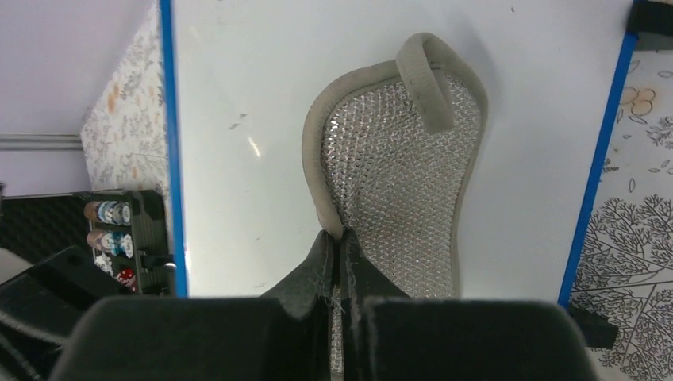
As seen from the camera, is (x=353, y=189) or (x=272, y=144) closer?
(x=353, y=189)

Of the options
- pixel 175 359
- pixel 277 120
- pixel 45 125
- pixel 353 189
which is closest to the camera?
pixel 175 359

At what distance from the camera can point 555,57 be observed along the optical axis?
0.161 metres

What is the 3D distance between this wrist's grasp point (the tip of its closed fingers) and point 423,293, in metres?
0.049

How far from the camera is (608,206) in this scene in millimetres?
191

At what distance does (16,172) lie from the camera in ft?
2.510

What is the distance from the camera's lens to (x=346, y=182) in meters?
0.132

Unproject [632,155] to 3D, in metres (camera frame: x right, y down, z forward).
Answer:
(0.157, -0.021, 0.182)

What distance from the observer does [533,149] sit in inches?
6.72

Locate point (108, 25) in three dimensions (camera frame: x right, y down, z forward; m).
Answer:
(-0.374, -0.274, 0.548)

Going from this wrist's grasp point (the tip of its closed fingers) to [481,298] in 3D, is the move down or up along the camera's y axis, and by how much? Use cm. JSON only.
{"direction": "down", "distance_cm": 4.0}

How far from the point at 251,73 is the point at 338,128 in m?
0.057

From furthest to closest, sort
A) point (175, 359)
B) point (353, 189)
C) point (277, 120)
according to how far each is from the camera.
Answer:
point (277, 120) → point (353, 189) → point (175, 359)

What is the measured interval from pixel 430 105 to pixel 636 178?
14.0 centimetres

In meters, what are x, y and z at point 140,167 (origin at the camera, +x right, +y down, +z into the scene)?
(-0.357, -0.049, 0.609)

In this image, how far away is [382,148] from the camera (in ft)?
0.434

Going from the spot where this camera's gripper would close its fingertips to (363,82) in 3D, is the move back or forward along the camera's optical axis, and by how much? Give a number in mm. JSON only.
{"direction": "back", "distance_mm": 26}

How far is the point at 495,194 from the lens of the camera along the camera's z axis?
0.577ft

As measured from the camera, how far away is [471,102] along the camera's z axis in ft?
0.449

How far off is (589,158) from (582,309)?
94 mm

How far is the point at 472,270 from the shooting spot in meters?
0.186

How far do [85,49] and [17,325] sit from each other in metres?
0.602

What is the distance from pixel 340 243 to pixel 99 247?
0.643m

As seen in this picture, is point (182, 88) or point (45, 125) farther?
point (45, 125)

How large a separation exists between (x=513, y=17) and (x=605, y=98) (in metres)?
0.060

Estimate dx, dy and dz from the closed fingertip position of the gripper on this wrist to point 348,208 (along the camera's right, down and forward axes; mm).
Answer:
(4, -13, -14)

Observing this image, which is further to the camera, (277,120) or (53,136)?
(53,136)
